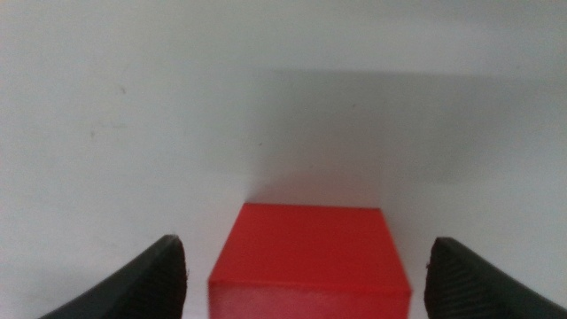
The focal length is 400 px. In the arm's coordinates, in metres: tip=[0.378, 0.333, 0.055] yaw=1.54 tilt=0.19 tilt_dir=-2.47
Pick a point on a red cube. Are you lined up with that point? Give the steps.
Red cube: at (309, 260)
Where the gripper would land: (306, 265)
Offset right in the image: about 0.001 m
Offset up in the image: about 0.001 m
Image right, in the arm's axes = (cos(yaw), sin(yaw)) = (cos(1.54), sin(1.54)) = (0.031, 1.000)
Image up, in the arm's axes = (-sin(yaw), cos(yaw)) = (-1.000, 0.031)
Move = offset right * image right + offset up * image up = 0.001 * (0.031, 1.000) + 0.001 * (-1.000, 0.031) = (-0.001, 0.001) m
Target = tip + move = (0.378, 0.333) + (-0.001, 0.001) = (0.377, 0.334) m
Distance to move = sqrt((-0.001)^2 + 0.001^2) = 0.001 m
Lined up (within 0.02 m)? 0.001 < 0.02, so yes
